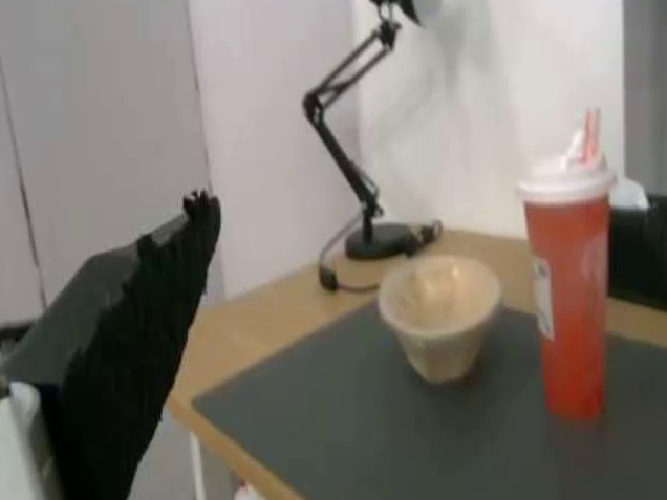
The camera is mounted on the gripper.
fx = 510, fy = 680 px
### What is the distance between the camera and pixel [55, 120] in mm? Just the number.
1134

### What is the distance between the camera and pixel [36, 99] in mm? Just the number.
1109

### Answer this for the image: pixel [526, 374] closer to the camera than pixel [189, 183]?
yes

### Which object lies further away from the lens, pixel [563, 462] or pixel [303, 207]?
pixel [303, 207]

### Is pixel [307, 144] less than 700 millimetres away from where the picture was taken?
no

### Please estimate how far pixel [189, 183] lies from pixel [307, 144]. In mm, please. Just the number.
311

